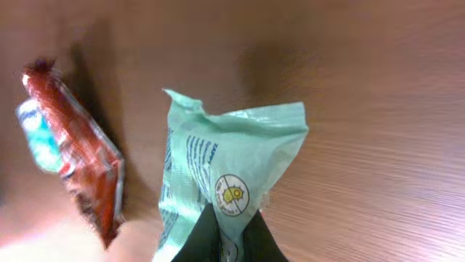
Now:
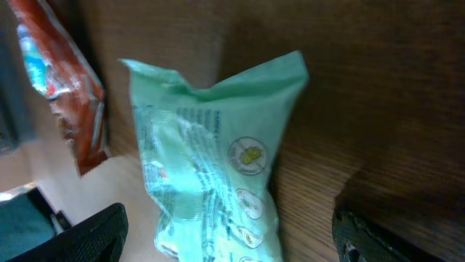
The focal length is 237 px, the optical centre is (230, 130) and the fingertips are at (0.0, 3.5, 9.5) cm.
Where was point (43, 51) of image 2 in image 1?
[62, 132]
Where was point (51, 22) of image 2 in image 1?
[70, 105]
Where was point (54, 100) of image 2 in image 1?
[69, 177]
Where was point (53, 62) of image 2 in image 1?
[72, 141]
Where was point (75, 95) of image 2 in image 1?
[91, 168]
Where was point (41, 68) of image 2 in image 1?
[53, 148]
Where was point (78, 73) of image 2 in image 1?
[95, 147]
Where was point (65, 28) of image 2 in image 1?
[82, 106]
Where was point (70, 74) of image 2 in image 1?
[87, 150]
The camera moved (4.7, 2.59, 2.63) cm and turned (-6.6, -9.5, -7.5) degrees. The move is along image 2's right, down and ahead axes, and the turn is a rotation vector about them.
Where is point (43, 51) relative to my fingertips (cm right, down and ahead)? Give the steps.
In image 1: (62, 132)
Lens distortion: small
Without the rotation = (62, 132) rotated by (6.6, 9.5, 7.5) degrees = (117, 88)
Shift in x = 117 - 43 = 74 px
Pixels from centre = 117 - 230 = -113 px
Depth = (focal length · move right - pixels from centre · move ahead) / shift = (237 · 4.7 - (-113) · 2.63) / 74 = (1113.9 - (-297.19)) / 74 = 1411.09 / 74 = 19.1 cm
Right of the camera ≈ -15.3 cm
Down from the camera ≈ -6.4 cm
Offset = (right, down, depth) - fingertips = (-15.3, -6.4, 19.1) - (0.0, 3.5, 9.5) = (-15.3, -9.9, 9.6) cm
If I closed now, would that point be between the fingertips? no
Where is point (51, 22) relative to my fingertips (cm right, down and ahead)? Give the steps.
In image 1: (70, 105)
Lens distortion: small
Without the rotation = (70, 105) rotated by (6.6, 9.5, 7.5) degrees = (125, 63)
Shift in x = 125 - 51 = 74 px
Pixels from centre = 125 - 230 = -105 px
Depth = (focal length · move right - pixels from centre · move ahead) / shift = (237 · 4.7 - (-105) · 2.63) / 74 = (1113.9 - (-276.15)) / 74 = 1390.05 / 74 = 18.8 cm
Right of the camera ≈ -14.4 cm
Down from the camera ≈ -8.6 cm
Offset = (right, down, depth) - fingertips = (-14.4, -8.6, 18.8) - (0.0, 3.5, 9.5) = (-14.4, -12.1, 9.3) cm
If I closed now, would that point be between the fingertips? no
